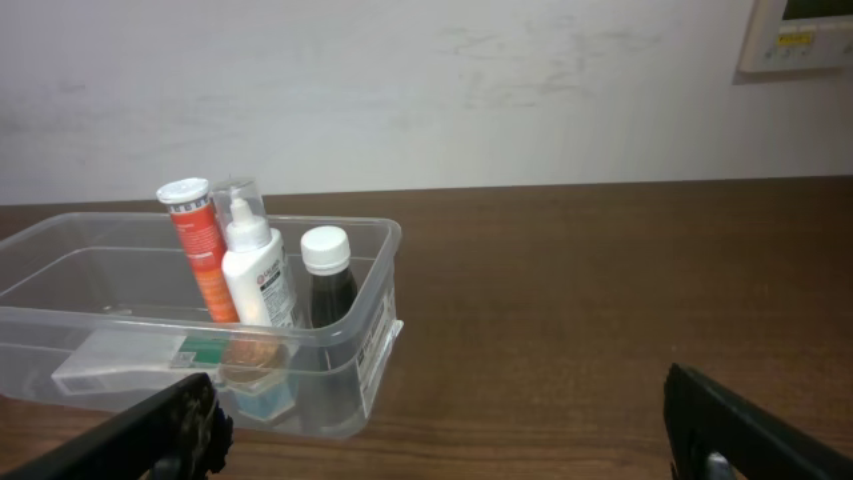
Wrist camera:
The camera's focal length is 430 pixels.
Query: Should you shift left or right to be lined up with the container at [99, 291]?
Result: left
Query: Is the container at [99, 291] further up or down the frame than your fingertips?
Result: up
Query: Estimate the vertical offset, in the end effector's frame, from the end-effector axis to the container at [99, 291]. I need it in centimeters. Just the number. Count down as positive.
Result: 14.4
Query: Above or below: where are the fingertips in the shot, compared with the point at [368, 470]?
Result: above
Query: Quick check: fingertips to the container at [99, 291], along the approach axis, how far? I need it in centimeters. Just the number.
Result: 27.6
